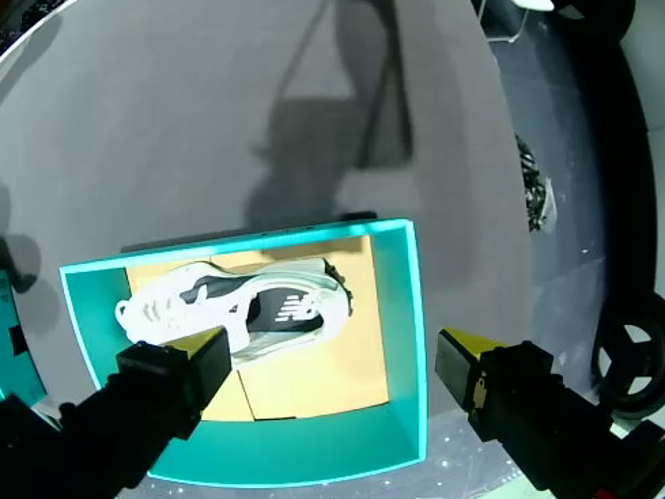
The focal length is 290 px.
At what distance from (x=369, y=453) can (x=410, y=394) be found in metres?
0.103

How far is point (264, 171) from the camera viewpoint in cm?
35.7

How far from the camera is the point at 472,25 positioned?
36.2 cm

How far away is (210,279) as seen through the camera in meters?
0.302

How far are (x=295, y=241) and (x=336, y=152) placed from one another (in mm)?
182

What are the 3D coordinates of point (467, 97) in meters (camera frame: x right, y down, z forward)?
(0.213, -0.240, 0.375)

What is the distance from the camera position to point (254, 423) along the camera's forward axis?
0.376m

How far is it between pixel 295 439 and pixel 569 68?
7.834 feet

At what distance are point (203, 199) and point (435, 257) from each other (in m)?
0.331

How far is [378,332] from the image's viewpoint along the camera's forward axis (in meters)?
0.393

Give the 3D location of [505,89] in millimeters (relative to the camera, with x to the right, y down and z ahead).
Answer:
(900, -828, 1133)

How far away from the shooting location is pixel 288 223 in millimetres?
367

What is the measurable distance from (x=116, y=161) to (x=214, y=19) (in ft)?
0.881

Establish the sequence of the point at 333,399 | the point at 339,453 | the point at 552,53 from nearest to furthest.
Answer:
the point at 339,453 < the point at 333,399 < the point at 552,53

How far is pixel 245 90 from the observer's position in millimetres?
341

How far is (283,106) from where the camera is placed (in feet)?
1.147

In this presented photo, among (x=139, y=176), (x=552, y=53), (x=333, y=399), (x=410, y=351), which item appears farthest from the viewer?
(x=552, y=53)

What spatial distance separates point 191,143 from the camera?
0.341 metres

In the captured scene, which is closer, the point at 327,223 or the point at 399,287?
the point at 399,287

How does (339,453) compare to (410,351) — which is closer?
(410,351)

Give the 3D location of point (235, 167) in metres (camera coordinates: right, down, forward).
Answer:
(-0.127, -0.105, 0.352)

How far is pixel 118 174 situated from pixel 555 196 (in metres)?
1.818

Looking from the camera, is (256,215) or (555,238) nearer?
(256,215)
